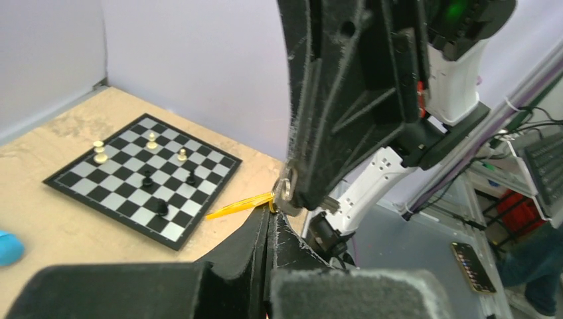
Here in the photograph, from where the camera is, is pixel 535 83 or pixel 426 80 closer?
pixel 426 80

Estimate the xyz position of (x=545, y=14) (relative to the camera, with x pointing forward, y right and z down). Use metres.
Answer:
(0.529, 0.484, -0.275)

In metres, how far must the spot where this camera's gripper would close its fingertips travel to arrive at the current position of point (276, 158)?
0.748

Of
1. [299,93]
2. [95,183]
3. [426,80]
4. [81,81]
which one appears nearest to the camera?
[299,93]

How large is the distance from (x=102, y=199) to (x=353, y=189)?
519mm

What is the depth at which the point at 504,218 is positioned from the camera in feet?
7.385

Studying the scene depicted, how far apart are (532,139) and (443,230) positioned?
374 mm

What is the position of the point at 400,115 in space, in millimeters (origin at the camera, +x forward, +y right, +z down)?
(157, 63, -26)

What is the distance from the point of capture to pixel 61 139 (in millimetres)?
689

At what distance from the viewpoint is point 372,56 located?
146 millimetres

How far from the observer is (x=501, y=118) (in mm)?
634

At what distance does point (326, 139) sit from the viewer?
0.423 ft

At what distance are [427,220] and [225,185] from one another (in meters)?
0.642

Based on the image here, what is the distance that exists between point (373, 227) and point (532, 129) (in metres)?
0.451

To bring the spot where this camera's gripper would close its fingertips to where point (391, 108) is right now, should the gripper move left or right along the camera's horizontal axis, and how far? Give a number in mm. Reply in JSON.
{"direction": "right", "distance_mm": 66}

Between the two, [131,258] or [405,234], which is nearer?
[131,258]

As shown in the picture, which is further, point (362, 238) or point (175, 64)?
point (175, 64)

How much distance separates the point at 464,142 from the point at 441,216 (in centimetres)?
33.4

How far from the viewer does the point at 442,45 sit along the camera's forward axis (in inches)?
10.77

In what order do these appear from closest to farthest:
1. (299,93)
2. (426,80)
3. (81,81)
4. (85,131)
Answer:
(299,93) → (426,80) → (85,131) → (81,81)

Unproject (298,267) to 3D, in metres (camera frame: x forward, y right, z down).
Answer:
(0.071, 0.003, 0.026)

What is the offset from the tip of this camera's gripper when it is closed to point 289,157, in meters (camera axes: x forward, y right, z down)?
(-0.018, 0.009, -0.026)

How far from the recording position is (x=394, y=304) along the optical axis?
0.102 ft

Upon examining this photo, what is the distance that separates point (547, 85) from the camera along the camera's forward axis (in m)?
0.575

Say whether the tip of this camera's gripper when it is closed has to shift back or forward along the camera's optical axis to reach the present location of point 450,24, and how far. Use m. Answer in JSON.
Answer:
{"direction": "forward", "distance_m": 0.085}

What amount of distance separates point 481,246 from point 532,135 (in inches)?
16.13

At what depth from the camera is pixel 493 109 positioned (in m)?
0.649
